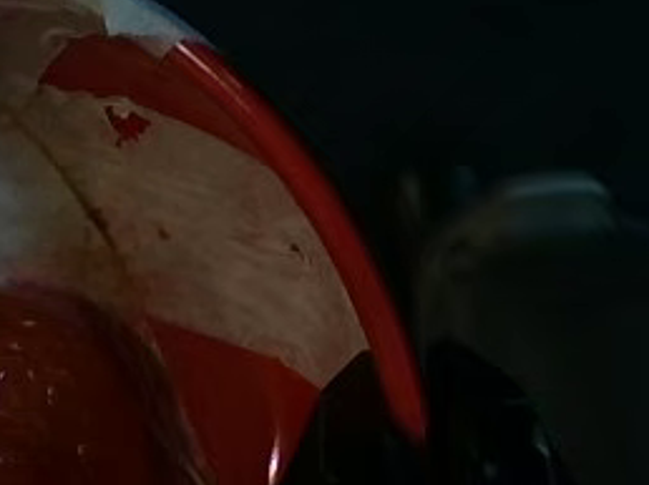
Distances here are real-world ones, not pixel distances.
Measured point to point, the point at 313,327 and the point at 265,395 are 2 centimetres apart.
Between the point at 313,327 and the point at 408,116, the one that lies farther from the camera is the point at 408,116.
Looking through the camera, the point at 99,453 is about 13 centimetres away.
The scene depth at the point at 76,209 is 14 centimetres.
